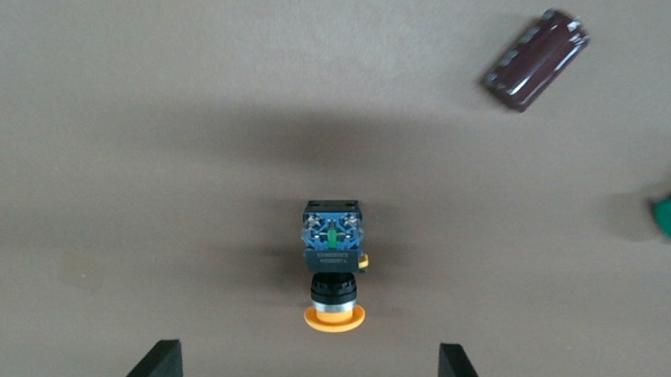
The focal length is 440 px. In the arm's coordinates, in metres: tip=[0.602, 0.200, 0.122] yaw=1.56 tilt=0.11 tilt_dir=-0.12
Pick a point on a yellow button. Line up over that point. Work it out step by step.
Yellow button: at (332, 273)
Going straight down, the gripper lands at: (325, 256)
Gap right in the image ≈ 0.004 m
Gap up in the image ≈ -0.015 m
Image right, in the arm's axes = (cos(yaw), sin(yaw)) = (cos(1.56), sin(1.56)) = (0.011, 1.000)
Image up, in the arm's axes = (-sin(yaw), cos(yaw)) = (-1.000, 0.011)
Move = gap right × image right + gap up × image up = 0.004 × (0.011, 1.000) + (-0.015) × (-1.000, 0.011) = (0.015, 0.004) m
Goal = tip + move = (0.602, 0.200) + (0.015, 0.004) = (0.617, 0.204) m
Length of the move = √(0.015² + 0.004²) = 0.016 m
Lined up before moving (within 0.02 m)? 0.016 < 0.02, so yes
